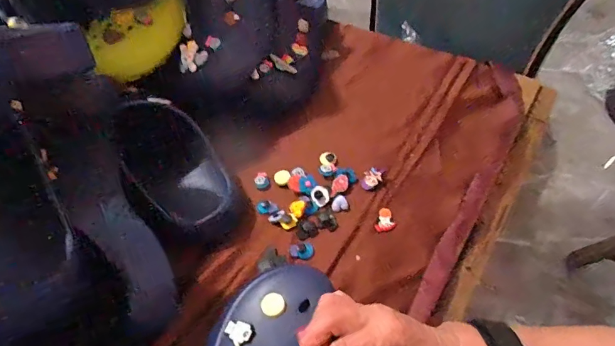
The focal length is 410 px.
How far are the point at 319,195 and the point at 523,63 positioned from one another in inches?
15.09

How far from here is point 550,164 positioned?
3.570 feet

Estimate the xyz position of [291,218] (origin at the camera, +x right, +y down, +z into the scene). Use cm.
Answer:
(-1.8, 5.3, 47.2)

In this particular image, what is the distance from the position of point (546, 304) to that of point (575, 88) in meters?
0.711

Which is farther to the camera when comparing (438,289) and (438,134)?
(438,134)

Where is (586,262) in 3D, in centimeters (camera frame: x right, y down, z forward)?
(66.1, 21.4, 97.0)

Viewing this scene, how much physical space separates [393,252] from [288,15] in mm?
368

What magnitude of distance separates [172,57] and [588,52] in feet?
4.299

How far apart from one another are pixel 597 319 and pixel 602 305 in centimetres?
4.3

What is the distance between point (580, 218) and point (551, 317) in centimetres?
27.5

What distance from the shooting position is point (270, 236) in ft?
1.523

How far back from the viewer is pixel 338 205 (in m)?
0.480

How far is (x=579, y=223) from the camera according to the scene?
110.3 centimetres

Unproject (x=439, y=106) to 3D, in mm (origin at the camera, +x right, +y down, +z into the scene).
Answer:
(185, -93, 573)

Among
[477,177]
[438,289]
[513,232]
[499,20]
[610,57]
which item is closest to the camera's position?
[438,289]

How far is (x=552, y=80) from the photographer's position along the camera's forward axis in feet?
4.645

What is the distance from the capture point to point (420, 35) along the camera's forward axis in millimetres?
686

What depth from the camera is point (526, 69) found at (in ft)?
2.035

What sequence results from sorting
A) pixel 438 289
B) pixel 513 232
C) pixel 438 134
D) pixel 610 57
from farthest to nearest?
pixel 610 57 → pixel 513 232 → pixel 438 134 → pixel 438 289

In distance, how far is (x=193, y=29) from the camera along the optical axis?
54.0cm

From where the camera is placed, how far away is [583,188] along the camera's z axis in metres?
1.297

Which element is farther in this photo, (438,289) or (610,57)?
(610,57)

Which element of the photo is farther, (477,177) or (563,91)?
(563,91)
